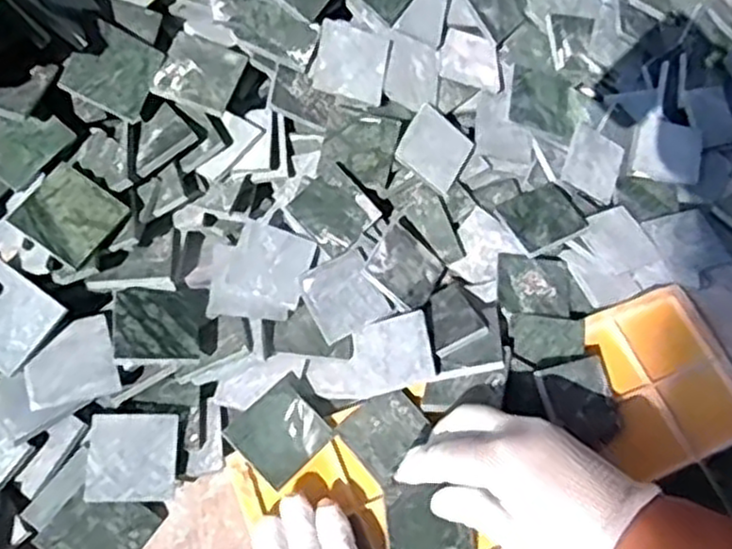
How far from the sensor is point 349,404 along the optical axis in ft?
1.558

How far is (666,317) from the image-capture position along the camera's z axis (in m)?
0.514

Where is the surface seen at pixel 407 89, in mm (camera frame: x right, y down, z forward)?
(30, -134, 544)

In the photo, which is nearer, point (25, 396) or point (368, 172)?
point (25, 396)

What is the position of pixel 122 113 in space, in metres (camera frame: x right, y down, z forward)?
(-0.154, -0.102, 0.477)

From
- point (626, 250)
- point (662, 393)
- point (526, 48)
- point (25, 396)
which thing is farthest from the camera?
point (526, 48)

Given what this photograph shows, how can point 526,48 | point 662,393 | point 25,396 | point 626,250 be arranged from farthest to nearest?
point 526,48 > point 626,250 > point 662,393 > point 25,396

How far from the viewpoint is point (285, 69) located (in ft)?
1.665

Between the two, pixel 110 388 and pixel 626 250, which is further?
pixel 626 250

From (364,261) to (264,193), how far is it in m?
0.096

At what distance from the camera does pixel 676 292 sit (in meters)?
0.523

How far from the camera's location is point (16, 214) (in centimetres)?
44.1

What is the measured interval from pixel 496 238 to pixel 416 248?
63 millimetres

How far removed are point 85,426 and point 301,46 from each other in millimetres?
280

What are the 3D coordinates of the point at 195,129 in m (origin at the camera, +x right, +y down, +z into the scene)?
(-0.109, -0.093, 0.485)

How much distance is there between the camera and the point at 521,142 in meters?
0.579

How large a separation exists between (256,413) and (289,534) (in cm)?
7.5

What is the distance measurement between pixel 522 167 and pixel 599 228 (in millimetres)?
79

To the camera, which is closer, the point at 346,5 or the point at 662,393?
the point at 662,393

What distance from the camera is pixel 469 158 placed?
0.554m

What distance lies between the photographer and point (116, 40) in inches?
18.55

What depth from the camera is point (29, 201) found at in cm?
44.5

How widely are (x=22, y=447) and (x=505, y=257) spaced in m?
0.328
